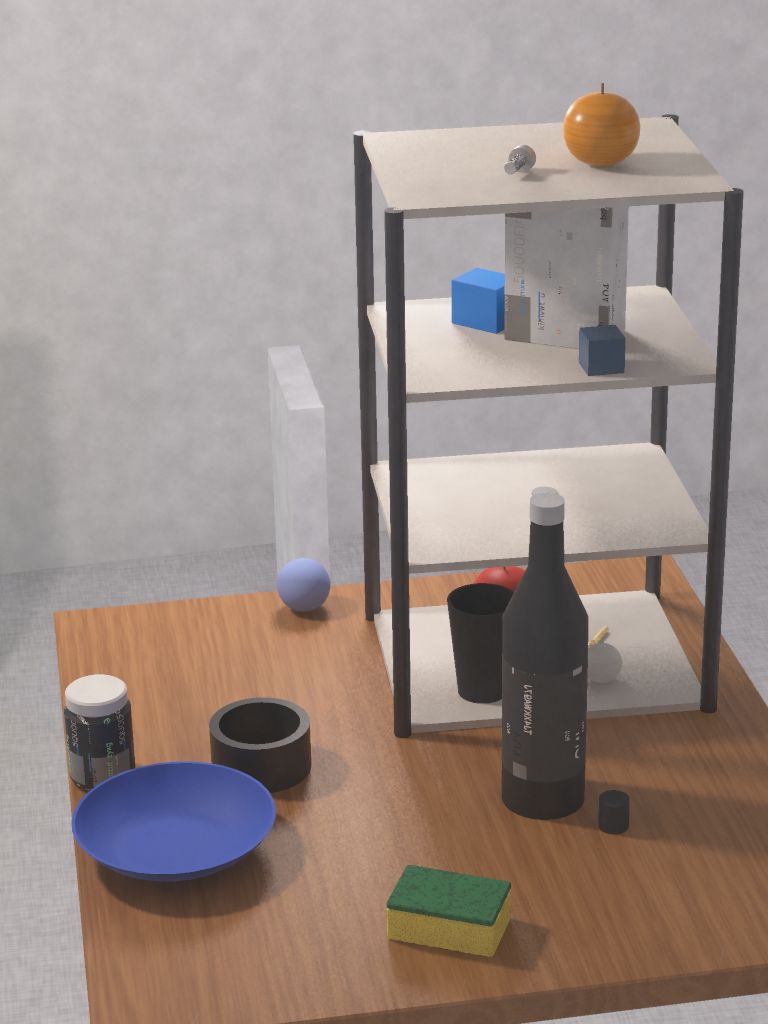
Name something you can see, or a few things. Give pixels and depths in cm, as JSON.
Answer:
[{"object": "sponge", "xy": [449, 910], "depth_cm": 188.2}, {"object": "bowl", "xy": [173, 820], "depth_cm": 207.0}]

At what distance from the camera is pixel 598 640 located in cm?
234.0

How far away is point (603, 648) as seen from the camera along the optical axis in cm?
225.3

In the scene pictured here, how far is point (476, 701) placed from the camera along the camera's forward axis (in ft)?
7.341

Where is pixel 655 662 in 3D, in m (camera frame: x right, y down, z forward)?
(0.273, 0.151, 2.305)

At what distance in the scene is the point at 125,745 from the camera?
6.927ft

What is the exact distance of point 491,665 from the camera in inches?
87.21

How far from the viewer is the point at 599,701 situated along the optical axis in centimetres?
223.8

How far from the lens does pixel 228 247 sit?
4389 millimetres

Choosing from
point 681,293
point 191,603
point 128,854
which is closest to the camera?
point 128,854

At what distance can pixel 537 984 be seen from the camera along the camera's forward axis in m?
1.852

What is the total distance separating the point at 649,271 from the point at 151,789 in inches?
107.16

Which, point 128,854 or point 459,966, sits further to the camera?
point 128,854

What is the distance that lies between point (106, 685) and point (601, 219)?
621 mm

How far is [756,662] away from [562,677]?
2259mm

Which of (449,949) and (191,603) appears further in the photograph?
(191,603)

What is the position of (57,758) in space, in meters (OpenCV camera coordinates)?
(-0.561, 0.424, 3.942)

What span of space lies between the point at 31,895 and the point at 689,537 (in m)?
1.737
